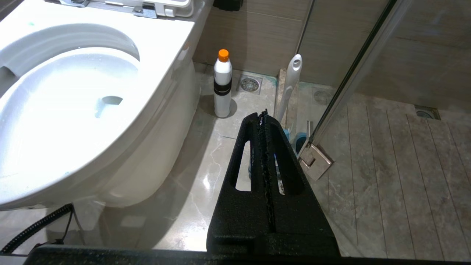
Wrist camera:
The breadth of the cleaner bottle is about 59 mm.
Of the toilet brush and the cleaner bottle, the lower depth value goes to the toilet brush.
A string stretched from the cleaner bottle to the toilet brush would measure 344 mm.
